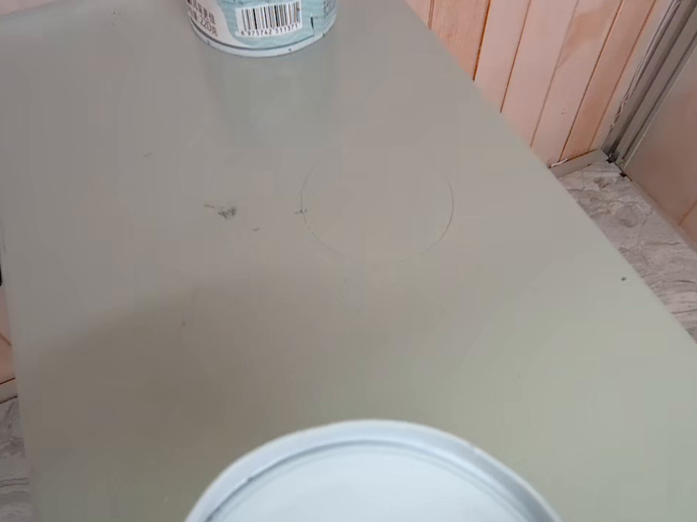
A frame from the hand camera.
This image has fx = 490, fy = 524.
The camera sees pixel (335, 383) at a depth of 15.3 cm.
The camera sees pixel (528, 89) at a depth of 63.3 cm.
The camera sees pixel (215, 352) at a depth of 15.9 cm.
The camera sees pixel (549, 273) at a depth of 17.8 cm.
The camera sees pixel (314, 19) at a depth of 24.9 cm.
The camera sees pixel (641, 24) at a depth of 64.3 cm.
Seen from the camera, pixel (118, 310) lies at a depth of 16.9 cm.
Pixel (549, 273) and pixel (215, 352) are 12.1 cm apart.
